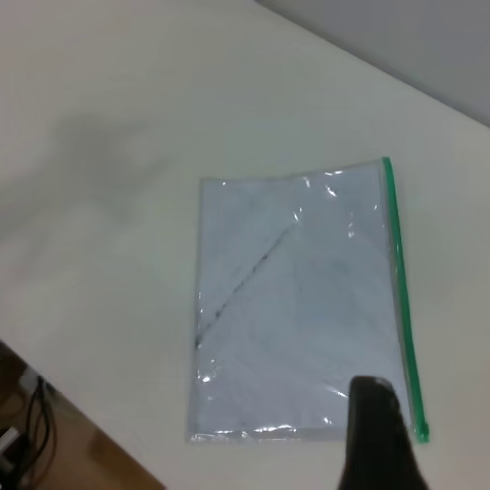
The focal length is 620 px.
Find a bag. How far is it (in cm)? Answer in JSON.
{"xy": [289, 307], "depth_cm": 68.2}
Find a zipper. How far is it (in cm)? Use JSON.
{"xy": [401, 296], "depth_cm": 68.3}
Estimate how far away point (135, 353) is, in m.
0.67
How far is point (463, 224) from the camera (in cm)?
72.6
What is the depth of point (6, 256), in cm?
73.2
